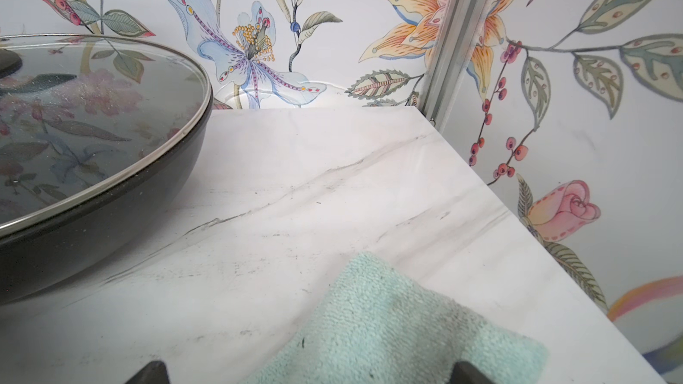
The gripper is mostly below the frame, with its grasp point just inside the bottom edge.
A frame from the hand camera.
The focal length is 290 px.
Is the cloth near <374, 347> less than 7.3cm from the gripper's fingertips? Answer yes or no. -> Yes.
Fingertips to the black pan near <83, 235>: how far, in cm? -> Approx. 13.2cm.
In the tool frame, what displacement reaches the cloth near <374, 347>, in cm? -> Right by 3.1cm, down by 2.5cm and forward by 3.4cm.
